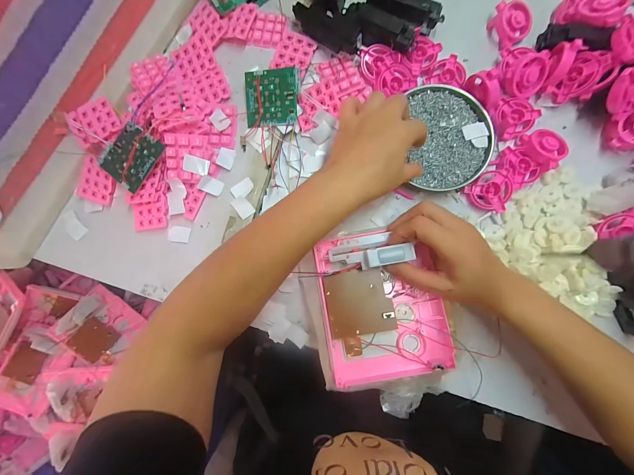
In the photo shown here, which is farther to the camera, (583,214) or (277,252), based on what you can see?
(583,214)

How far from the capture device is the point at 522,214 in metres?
0.346

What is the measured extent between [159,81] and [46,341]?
0.591 metres

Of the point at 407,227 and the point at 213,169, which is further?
the point at 213,169

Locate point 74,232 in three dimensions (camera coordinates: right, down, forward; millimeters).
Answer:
(-331, -7, 370)

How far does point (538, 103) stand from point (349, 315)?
377mm

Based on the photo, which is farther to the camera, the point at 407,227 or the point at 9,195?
the point at 9,195

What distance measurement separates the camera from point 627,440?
0.771 ft

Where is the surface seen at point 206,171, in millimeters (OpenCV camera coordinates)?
(-142, -84, 349)

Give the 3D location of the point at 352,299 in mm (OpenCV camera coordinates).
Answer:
(42, 73, 316)

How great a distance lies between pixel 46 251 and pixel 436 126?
21.89 inches

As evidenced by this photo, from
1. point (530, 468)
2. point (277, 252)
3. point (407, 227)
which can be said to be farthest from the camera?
point (530, 468)

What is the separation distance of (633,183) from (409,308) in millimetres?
309

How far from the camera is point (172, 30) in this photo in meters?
0.386

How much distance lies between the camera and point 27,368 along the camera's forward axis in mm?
593

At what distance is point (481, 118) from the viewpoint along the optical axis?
34.8 centimetres

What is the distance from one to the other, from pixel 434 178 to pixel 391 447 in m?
0.302

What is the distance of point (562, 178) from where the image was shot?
1.140 ft

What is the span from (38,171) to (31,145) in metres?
0.039

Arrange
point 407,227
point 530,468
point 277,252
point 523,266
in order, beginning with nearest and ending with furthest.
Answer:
point 277,252 → point 407,227 → point 523,266 → point 530,468

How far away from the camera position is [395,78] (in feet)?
1.159

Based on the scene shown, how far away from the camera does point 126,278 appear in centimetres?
35.9

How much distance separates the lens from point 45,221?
1.213ft
